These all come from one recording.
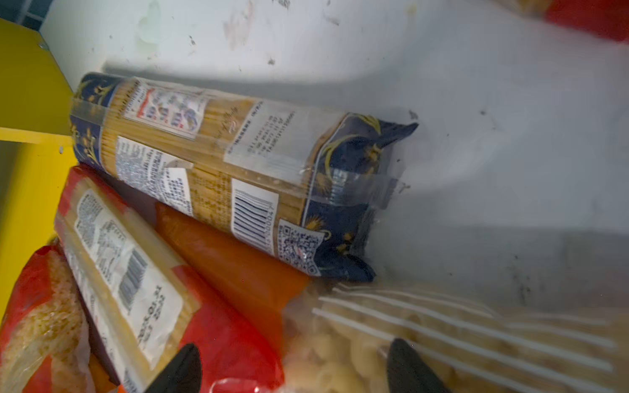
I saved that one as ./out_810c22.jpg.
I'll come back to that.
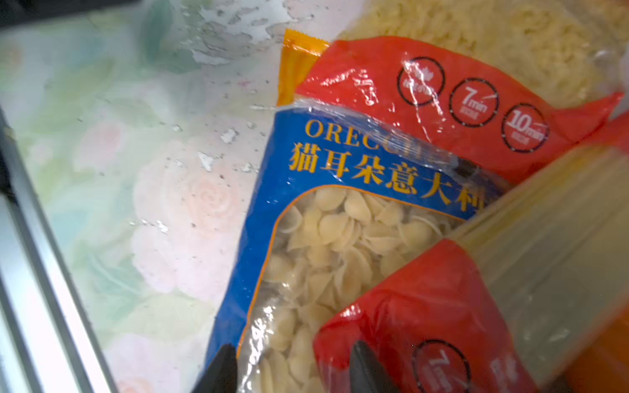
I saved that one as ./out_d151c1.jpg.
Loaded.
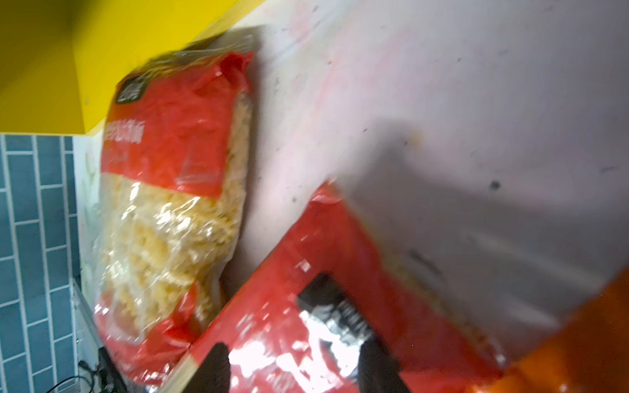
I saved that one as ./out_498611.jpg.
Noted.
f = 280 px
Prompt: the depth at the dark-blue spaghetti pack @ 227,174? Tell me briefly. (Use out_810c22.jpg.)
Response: Approximately 140 mm.

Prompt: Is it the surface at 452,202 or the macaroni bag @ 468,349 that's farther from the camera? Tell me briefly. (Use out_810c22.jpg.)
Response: Looks like the surface at 452,202.

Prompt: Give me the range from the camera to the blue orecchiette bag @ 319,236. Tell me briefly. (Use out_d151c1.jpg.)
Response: Its depth is about 141 mm.

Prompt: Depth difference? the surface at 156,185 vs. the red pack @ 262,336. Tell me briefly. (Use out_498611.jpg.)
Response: Depth difference is 36 mm.

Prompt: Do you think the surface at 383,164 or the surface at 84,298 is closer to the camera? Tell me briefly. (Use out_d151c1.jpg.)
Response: the surface at 383,164

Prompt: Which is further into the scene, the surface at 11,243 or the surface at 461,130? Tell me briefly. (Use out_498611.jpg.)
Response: The surface at 11,243 is more distant.

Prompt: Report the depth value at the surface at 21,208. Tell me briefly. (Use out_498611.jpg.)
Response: That's 486 mm.

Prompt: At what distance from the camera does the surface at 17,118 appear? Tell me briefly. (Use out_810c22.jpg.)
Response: Approximately 217 mm.

